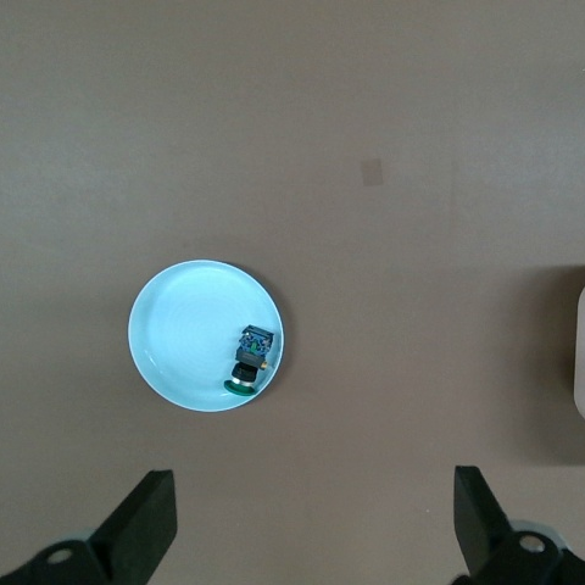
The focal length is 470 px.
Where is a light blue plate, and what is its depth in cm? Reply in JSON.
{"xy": [193, 310], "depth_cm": 56.8}
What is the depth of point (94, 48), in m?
0.524
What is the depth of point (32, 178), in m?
0.547
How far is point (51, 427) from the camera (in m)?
0.595
